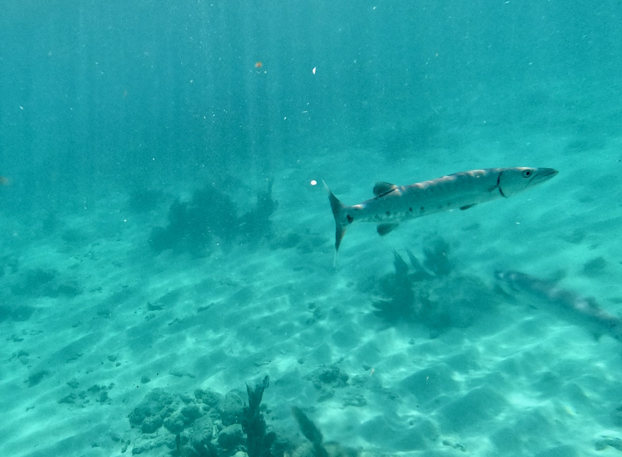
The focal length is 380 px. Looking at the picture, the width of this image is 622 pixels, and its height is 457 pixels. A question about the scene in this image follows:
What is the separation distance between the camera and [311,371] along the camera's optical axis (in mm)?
7573

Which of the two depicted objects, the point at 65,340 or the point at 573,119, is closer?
the point at 65,340

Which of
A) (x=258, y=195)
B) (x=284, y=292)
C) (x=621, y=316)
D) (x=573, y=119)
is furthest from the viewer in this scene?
(x=573, y=119)

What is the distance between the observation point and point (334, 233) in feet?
45.5

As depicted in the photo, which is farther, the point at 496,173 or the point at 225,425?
the point at 225,425

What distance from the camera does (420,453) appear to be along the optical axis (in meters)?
5.27

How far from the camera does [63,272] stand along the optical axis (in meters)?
16.8

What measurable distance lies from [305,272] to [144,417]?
5567 mm

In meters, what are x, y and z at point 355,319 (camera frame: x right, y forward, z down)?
(1.06, 8.83, 2.14)

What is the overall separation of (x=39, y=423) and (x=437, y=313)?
28.6ft

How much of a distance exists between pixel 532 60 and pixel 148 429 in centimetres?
5858

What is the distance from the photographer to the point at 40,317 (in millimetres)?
13787

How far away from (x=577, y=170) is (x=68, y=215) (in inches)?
1079

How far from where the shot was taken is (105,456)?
7106mm

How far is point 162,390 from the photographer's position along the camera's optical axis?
8.12 meters

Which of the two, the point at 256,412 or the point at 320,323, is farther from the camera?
the point at 320,323

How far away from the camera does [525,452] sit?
487cm

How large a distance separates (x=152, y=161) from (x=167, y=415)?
2704cm

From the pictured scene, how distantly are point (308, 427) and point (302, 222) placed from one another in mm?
10117

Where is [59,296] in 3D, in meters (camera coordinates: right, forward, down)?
(-9.10, 14.87, 2.53)

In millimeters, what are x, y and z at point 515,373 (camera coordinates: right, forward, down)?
(3496, 6143, 2478)

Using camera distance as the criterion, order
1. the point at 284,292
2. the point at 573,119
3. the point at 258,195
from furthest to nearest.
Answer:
the point at 573,119
the point at 258,195
the point at 284,292

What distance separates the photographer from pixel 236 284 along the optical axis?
11900mm
